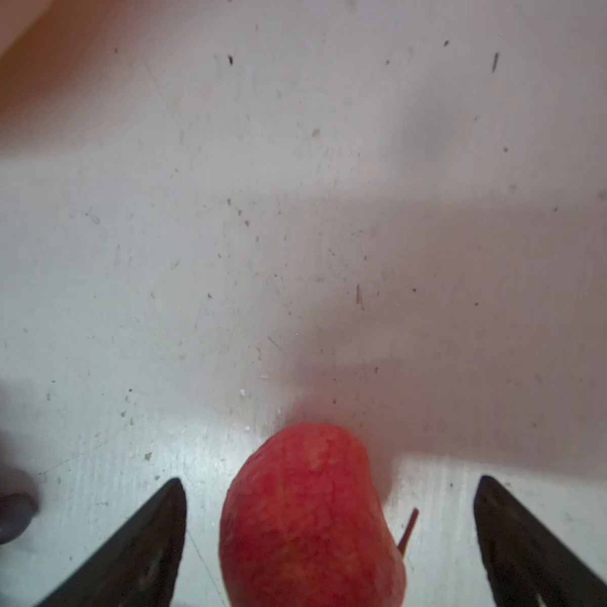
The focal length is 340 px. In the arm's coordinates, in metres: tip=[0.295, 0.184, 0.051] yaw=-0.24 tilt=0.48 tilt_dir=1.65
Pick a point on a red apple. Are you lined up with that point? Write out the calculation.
Red apple: at (308, 551)
Spot straight below the gripper: (322, 496)
Error right in the picture ≈ -0.002 m
Error up in the picture ≈ -0.011 m
Picture right, in the arm's axes = (cos(yaw), sin(yaw)) = (cos(-0.24), sin(-0.24)) = (0.971, -0.238)
Picture up, in the arm's axes = (-sin(yaw), cos(yaw)) = (0.238, 0.971)
Move = error right × picture right + error up × picture up = -0.002 × (0.971, -0.238) + (-0.011) × (0.238, 0.971) = (-0.005, -0.010) m
Goal = tip + move = (0.295, 0.184) + (-0.005, -0.010) = (0.290, 0.174) m
Distance to move = √((-0.005)² + (-0.010)²) = 0.011 m
Lined up (within 0.02 m)? 0.011 < 0.02, so yes
